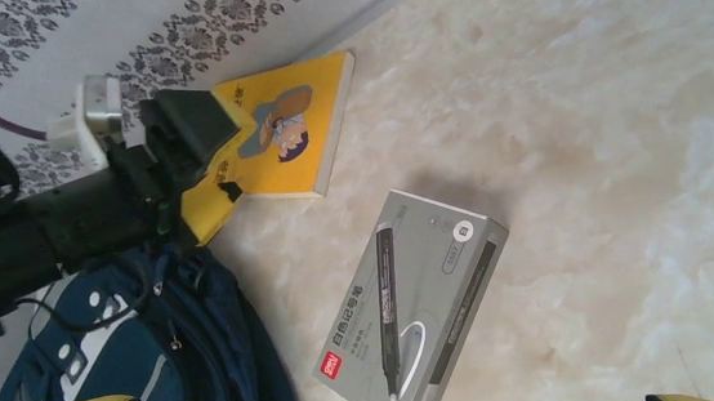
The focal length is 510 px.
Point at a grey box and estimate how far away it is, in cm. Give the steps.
Position in the image: (416, 308)
Edges: (350, 287), (466, 336)
Apparent size = sqrt((466 - 350)^2 + (336 - 287)^2) = 126 px
True size: about 8.8 cm
Depth = focal length * true size / apparent size = 510 * 8.8 / 126 = 35.6 cm
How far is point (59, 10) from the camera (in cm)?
48.1
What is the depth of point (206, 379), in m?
0.394
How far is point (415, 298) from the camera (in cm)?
32.9
